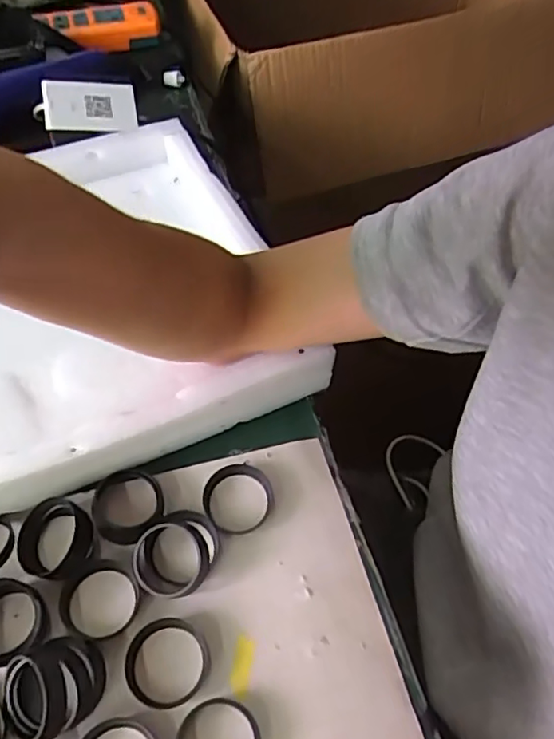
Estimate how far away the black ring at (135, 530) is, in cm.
36.5
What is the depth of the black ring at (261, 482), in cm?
37.4
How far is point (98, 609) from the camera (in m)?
0.33
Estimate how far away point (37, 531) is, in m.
0.34
